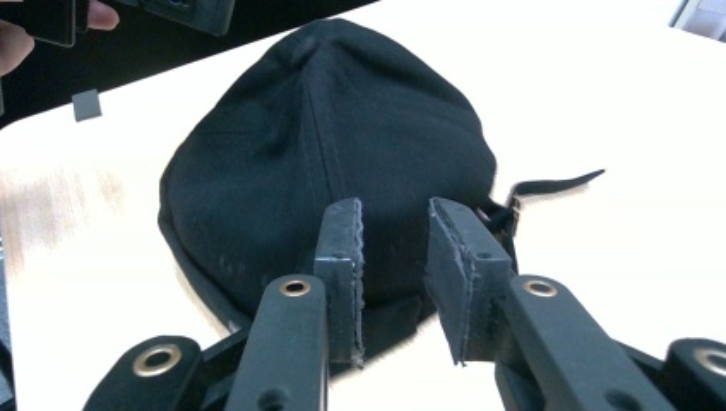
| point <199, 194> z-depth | 18.1 centimetres |
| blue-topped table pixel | Not visible |
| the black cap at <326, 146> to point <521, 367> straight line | 11.0 centimetres |
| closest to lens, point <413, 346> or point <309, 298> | Point <309, 298> |
